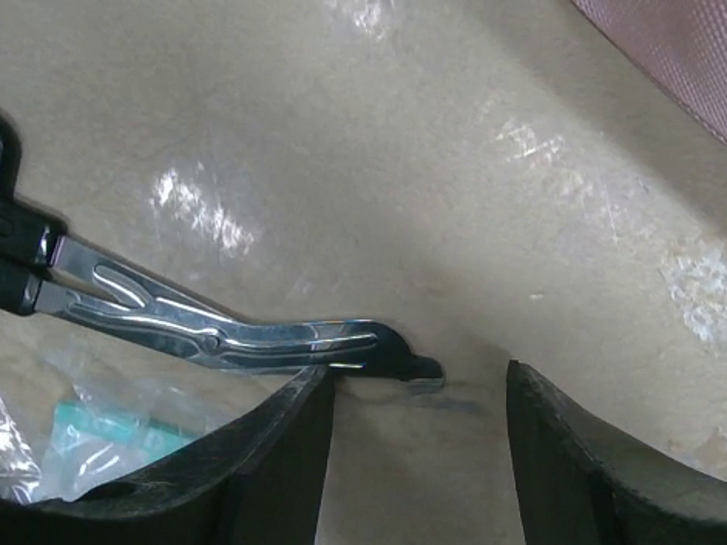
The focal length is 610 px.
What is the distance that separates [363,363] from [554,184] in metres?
0.06

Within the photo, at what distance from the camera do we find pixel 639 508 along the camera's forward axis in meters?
0.06

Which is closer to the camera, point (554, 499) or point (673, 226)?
point (554, 499)

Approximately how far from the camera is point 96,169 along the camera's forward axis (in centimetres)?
15.2

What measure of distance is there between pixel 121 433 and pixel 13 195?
0.208 feet

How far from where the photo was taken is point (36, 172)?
0.504 feet

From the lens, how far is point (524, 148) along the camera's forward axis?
0.14 metres

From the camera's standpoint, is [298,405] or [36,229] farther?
[36,229]

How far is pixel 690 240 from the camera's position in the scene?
14.1 cm

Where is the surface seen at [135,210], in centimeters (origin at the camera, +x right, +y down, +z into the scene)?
(-5.5, -1.5, 15.3)

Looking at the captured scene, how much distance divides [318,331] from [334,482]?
0.04m

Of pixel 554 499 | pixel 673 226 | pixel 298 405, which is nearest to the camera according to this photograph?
pixel 554 499

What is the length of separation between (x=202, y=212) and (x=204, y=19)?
44 millimetres

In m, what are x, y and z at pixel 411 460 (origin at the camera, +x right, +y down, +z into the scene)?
(0.012, 0.049, 0.155)

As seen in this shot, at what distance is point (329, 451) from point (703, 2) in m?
0.12

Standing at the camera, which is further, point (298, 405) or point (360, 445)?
point (360, 445)

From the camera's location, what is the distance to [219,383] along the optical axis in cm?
15.6

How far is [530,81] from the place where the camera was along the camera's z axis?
0.14 metres

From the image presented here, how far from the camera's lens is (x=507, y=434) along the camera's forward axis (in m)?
0.15

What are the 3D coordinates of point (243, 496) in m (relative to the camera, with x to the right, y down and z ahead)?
(-0.015, 0.029, 0.079)

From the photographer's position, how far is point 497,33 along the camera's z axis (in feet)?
0.46

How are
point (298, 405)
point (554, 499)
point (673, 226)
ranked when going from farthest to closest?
point (673, 226) > point (298, 405) > point (554, 499)

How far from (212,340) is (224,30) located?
7.3 cm
